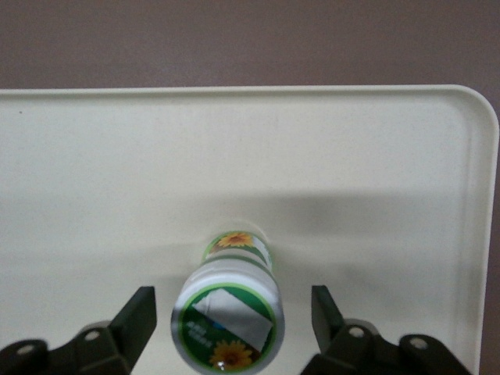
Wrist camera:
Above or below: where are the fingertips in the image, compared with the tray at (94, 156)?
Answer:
below
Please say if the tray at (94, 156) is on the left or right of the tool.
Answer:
left
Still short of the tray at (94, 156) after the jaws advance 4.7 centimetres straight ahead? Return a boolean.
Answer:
true
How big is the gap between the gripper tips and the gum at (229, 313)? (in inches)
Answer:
around 0.7 inches
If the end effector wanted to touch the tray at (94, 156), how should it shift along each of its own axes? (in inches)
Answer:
left by 4.2 inches / up by 2.7 inches / forward by 2.8 inches
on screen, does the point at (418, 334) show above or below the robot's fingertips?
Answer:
below
